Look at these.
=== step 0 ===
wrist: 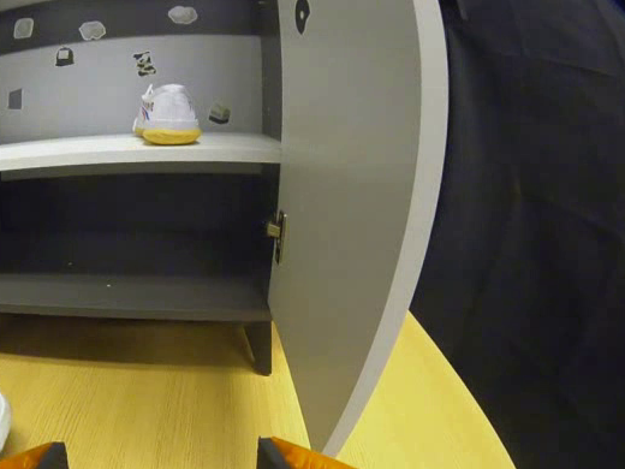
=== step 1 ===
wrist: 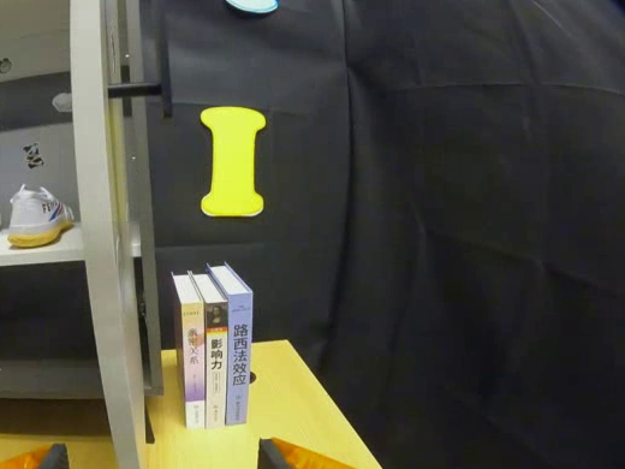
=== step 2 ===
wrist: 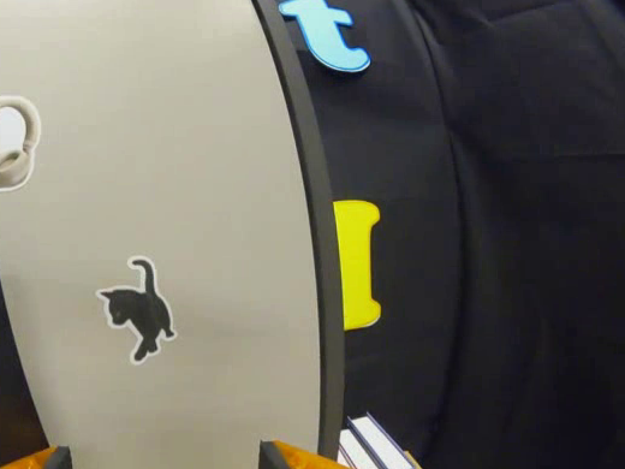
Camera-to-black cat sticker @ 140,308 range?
21.5 cm
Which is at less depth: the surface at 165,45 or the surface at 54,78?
the surface at 54,78
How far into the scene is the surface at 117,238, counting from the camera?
20.9 cm
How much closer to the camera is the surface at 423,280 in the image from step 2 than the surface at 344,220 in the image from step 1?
19.1 cm
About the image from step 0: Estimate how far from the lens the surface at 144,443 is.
33.6 cm
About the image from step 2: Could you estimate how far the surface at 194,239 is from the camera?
23.0 cm
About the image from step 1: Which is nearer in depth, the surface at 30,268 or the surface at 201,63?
the surface at 30,268
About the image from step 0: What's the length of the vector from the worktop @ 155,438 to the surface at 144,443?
1.5 cm
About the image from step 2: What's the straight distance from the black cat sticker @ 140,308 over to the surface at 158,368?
4.9 cm
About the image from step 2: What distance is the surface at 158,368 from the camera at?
22.0 cm
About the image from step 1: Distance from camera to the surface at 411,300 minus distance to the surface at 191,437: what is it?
43.5 cm
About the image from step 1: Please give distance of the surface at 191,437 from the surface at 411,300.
61.9 cm
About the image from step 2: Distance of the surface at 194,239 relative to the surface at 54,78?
15.5 cm
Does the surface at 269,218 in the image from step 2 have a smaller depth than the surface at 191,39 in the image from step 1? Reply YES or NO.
YES
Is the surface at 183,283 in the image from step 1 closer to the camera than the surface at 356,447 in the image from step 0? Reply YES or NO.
NO
